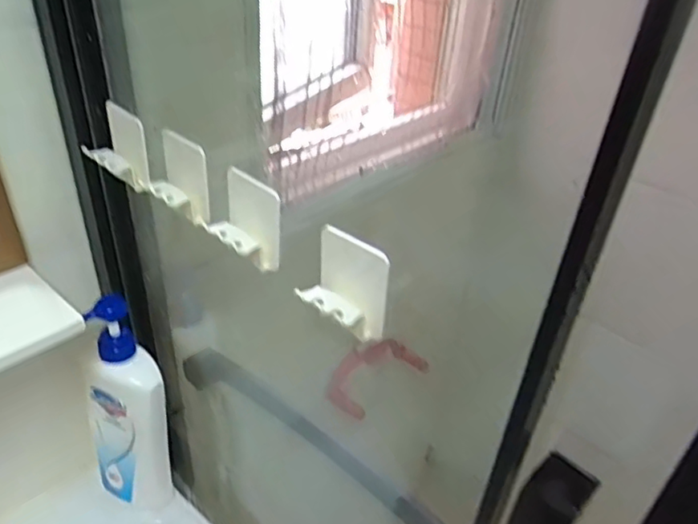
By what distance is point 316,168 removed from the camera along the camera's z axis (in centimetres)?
81.5

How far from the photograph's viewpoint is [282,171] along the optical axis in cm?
77.7

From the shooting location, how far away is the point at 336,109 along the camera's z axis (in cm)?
121.6

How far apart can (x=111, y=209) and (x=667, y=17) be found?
51.2cm

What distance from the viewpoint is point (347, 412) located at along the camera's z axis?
1.081 metres

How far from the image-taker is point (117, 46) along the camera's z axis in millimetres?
500

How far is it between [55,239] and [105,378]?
14.6cm

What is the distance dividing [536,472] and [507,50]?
88.8cm

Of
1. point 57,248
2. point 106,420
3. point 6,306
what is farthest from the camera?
point 106,420

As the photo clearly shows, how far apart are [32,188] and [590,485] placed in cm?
50.1

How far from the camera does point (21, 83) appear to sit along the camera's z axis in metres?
0.487

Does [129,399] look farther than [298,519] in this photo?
No

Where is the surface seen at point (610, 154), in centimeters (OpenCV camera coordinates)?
(9.4, -3.8, 21.5)

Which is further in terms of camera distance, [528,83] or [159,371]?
[528,83]

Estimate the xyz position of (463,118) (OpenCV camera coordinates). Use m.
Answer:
(0.219, -0.274, 1.149)

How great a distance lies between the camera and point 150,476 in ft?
2.168

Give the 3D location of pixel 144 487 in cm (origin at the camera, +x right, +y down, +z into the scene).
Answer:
(-23.3, 25.7, 66.1)

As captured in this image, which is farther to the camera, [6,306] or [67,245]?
[67,245]

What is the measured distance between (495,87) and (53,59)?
2.595 feet

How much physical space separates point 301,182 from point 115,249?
0.936 ft

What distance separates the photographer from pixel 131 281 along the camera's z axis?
2.039 feet

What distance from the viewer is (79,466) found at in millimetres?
671

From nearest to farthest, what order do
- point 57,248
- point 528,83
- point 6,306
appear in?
point 6,306
point 57,248
point 528,83
